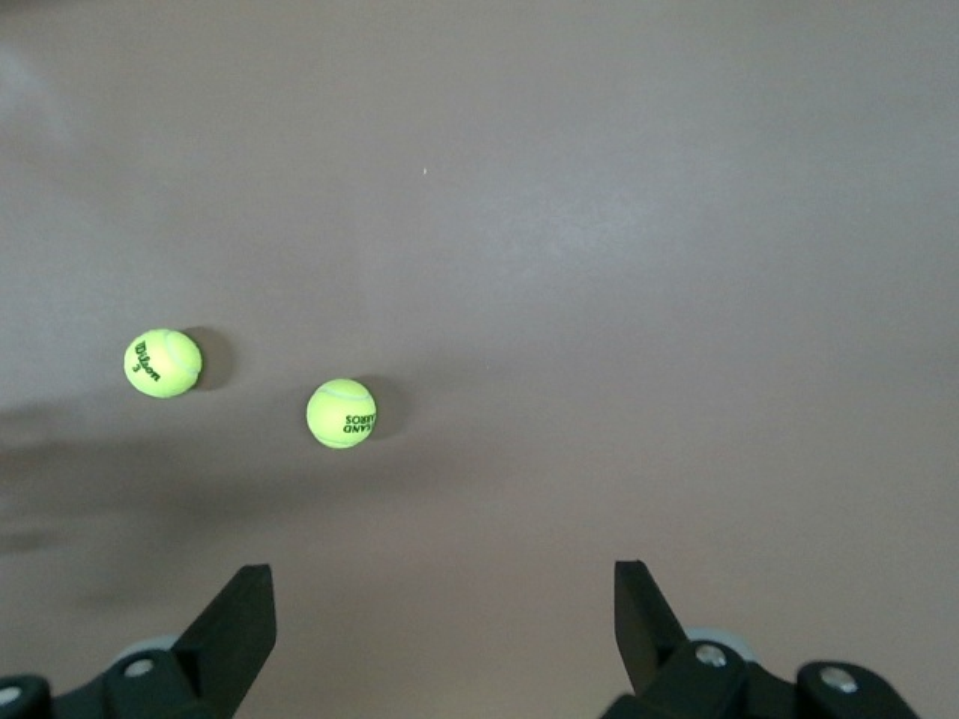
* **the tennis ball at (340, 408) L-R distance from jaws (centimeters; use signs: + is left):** +12.2
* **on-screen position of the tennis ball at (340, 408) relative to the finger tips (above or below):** above
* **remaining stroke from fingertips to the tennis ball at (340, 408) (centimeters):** 39.5
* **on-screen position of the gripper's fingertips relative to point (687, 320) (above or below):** below
